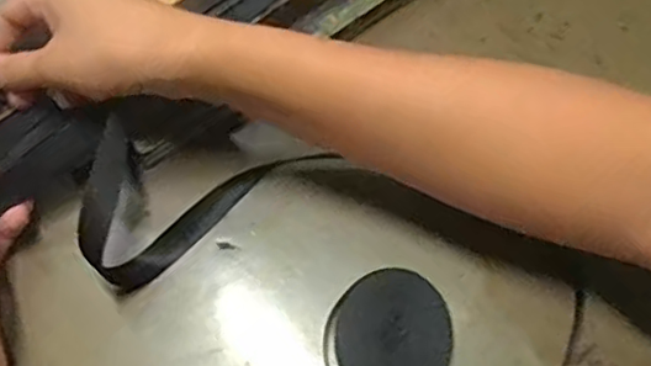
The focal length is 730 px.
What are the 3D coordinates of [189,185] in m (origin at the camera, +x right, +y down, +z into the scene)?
(-0.076, 0.001, 0.403)

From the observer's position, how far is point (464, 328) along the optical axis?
0.37 meters

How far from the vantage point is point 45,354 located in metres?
0.37

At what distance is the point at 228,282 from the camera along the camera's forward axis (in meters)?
0.39

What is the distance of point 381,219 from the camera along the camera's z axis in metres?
0.40

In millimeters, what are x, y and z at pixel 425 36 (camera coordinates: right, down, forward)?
(60, -88, 442)

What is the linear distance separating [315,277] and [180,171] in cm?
9.5

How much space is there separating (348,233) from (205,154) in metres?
0.09

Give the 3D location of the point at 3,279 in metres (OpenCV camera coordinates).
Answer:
(-0.172, 0.051, 0.384)

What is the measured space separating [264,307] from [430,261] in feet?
0.29

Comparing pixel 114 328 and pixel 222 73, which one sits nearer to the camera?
pixel 222 73

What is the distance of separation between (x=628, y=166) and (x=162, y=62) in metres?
0.20

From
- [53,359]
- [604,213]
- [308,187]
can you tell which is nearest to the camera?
[604,213]

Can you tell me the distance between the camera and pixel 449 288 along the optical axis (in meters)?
0.38

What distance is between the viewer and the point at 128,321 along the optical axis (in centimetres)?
37.5

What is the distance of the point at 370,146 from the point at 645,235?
0.388 ft

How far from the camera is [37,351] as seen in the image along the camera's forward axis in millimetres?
367

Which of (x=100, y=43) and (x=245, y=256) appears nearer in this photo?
(x=100, y=43)

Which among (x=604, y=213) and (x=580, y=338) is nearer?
(x=604, y=213)

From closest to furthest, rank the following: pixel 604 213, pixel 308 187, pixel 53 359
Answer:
pixel 604 213, pixel 53 359, pixel 308 187

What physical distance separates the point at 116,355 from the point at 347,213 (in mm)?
140

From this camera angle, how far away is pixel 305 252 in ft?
1.29

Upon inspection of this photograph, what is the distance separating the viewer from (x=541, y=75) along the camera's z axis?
1.013 ft
